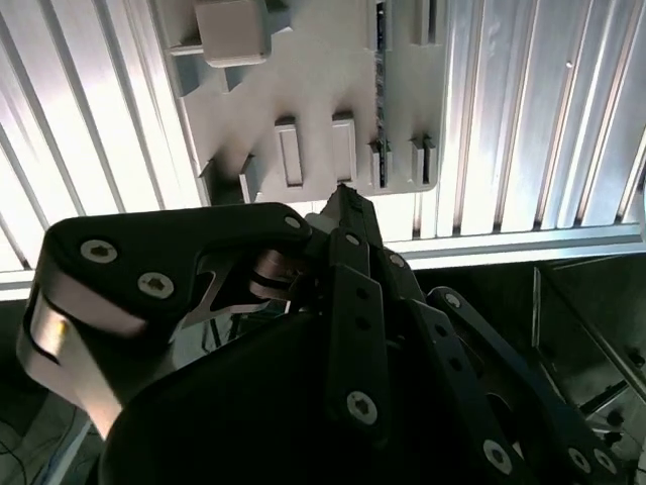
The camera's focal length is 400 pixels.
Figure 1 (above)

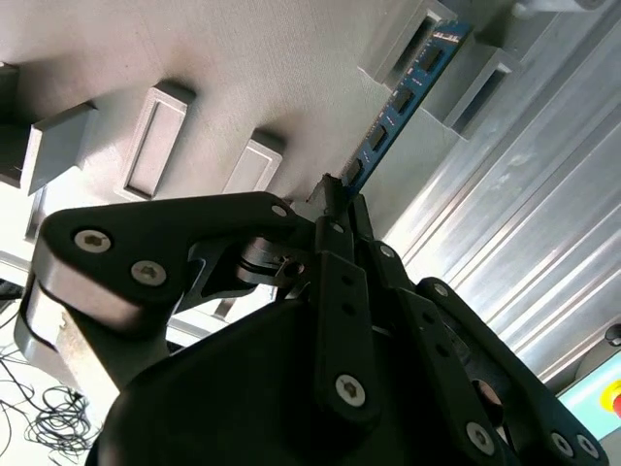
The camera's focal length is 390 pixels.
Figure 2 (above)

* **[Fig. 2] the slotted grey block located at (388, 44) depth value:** 15cm
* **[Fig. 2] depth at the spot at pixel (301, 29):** 16cm
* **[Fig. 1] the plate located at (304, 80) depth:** 31cm
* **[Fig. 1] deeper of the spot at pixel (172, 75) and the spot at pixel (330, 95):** The spot at pixel (330, 95)
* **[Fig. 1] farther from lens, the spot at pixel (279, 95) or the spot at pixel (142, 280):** The spot at pixel (279, 95)
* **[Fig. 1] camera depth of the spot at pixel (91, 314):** 7cm
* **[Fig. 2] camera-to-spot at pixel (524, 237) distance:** 23cm
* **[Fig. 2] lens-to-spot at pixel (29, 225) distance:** 21cm
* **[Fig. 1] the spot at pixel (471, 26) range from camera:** 30cm
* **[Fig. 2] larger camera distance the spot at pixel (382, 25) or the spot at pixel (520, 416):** The spot at pixel (382, 25)
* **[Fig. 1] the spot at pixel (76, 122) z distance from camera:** 33cm
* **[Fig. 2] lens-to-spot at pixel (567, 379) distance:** 28cm
